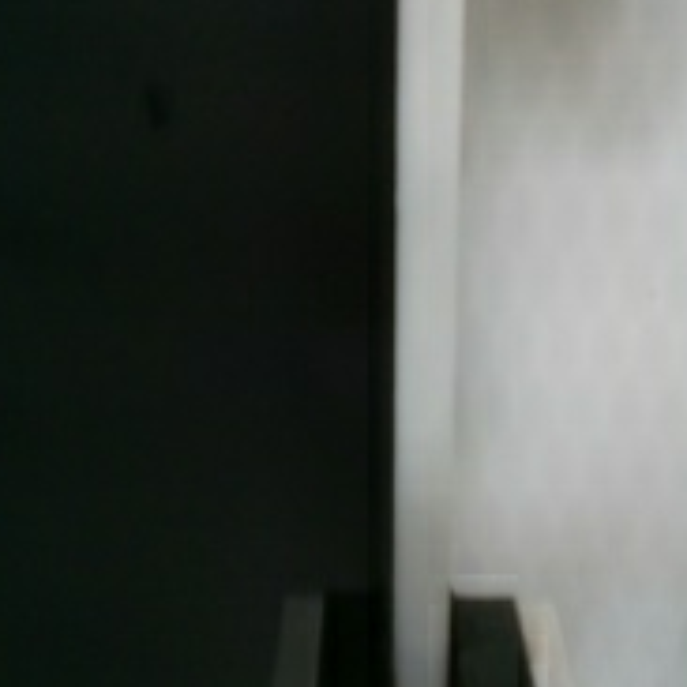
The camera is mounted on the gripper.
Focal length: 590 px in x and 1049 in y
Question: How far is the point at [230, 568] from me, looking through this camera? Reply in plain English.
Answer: That's 10.7 centimetres.

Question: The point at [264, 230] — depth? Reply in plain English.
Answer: Approximately 9.6 centimetres.

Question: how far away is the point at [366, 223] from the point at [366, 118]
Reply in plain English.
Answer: The distance is about 0.9 centimetres.

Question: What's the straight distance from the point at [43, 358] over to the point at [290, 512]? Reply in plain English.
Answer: Somewhere around 4.4 centimetres.

